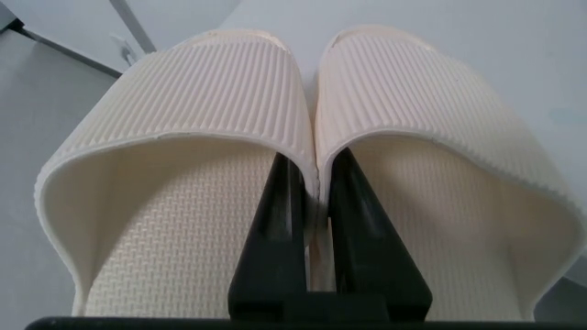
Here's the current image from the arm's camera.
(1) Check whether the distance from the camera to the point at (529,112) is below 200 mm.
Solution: No.
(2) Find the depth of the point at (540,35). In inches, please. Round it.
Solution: 13 in.
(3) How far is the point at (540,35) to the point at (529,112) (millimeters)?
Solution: 118 mm.
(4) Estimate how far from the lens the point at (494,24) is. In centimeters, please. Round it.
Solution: 35 cm.
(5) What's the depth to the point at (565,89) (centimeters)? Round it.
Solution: 29 cm.
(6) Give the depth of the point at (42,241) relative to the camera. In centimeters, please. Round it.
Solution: 121 cm.
